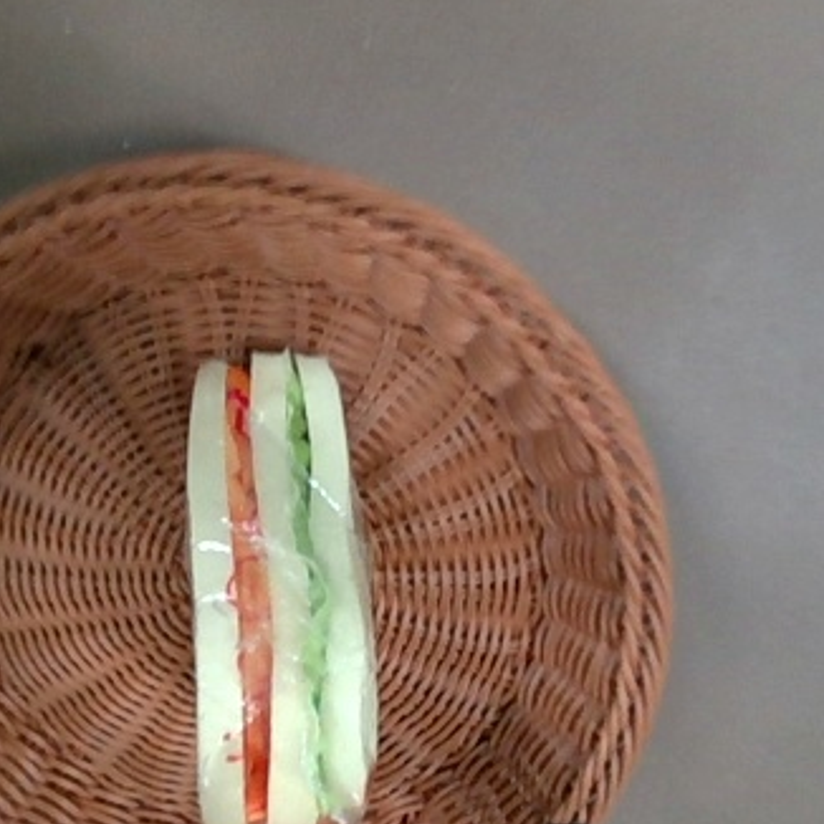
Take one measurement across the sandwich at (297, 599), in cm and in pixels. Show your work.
Physical span ≈ 4.8 cm
Edge pixels: (197, 603), (366, 597)
Span in the image = √((366 - 197)² + (603 - 597)²) = 169 px
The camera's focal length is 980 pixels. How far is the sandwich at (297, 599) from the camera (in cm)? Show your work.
Distance from the camera = focal length · physical span / span in the image = 980 · 4.8 / 169 = 27.8 cm
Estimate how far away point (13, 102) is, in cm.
33.6
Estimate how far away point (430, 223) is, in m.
0.286
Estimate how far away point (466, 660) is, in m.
0.361
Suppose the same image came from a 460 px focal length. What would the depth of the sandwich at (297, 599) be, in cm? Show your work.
Distance from the camera = focal length · physical span / span in the image = 460 · 4.8 / 169 = 13.1 cm
